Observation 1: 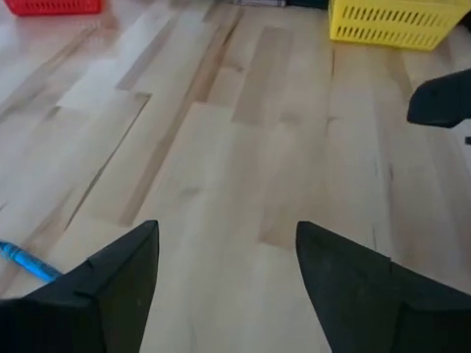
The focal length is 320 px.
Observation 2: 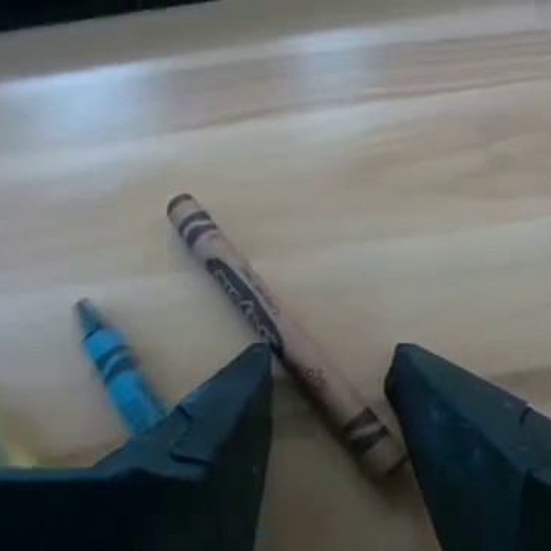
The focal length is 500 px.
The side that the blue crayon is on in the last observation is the left.
